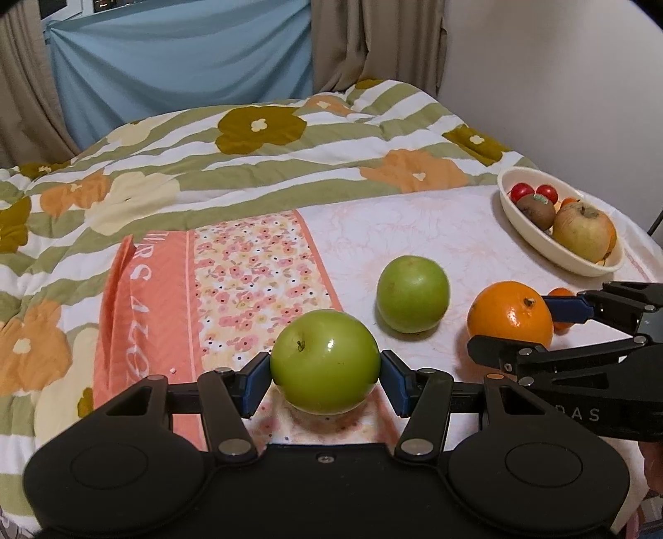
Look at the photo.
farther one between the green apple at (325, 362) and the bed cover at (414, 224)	the bed cover
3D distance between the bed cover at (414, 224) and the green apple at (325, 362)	9 in
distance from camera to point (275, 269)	10 in
